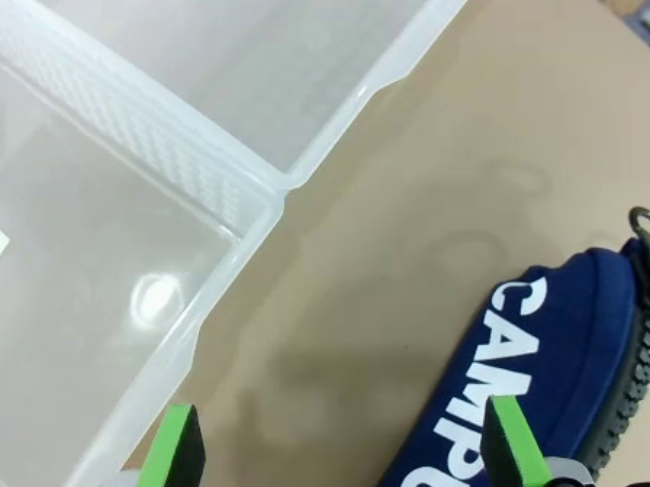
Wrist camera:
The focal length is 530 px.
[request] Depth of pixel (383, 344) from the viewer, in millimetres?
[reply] 260 millimetres.
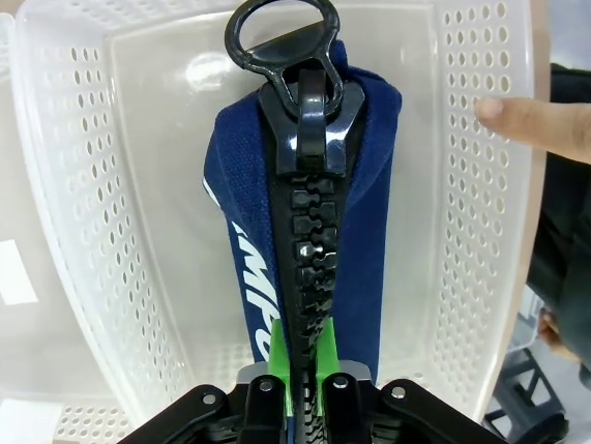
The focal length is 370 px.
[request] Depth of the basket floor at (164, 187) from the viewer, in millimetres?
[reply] 206 millimetres.
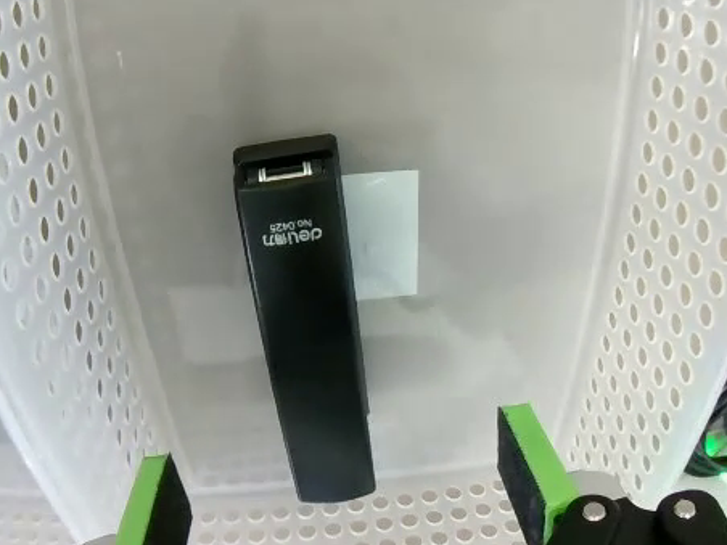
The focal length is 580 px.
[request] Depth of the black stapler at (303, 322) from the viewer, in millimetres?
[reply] 165 millimetres.
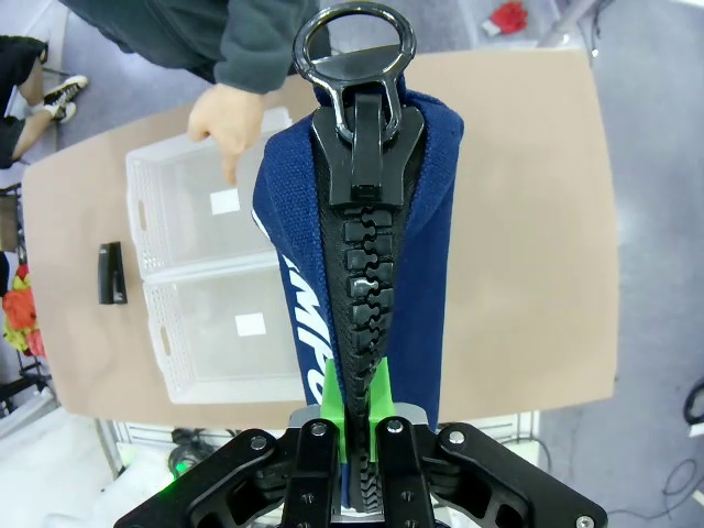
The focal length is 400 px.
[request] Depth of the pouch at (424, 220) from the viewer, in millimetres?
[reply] 111 millimetres.
